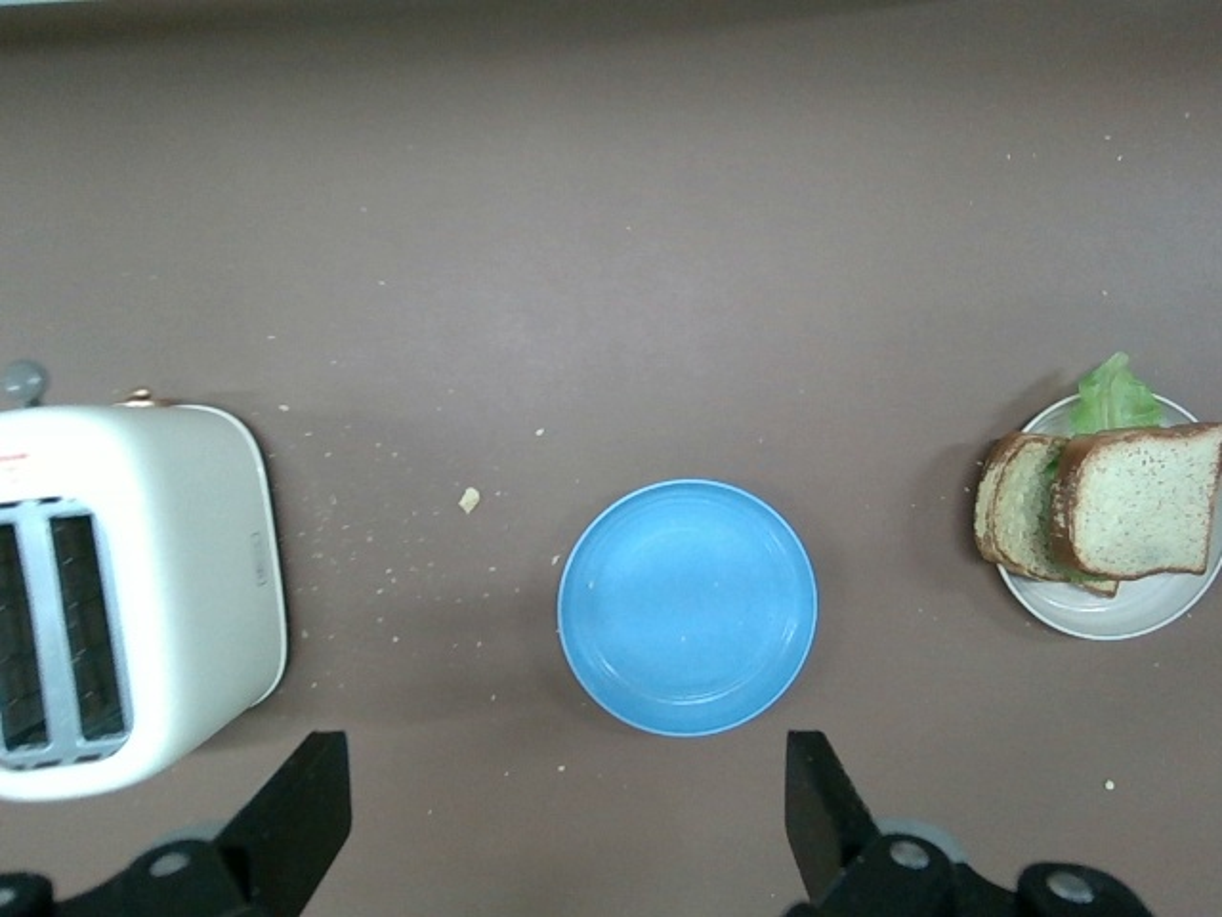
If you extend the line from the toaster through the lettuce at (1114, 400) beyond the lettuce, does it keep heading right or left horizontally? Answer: right
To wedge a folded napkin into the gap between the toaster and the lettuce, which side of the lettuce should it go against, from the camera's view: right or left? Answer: left
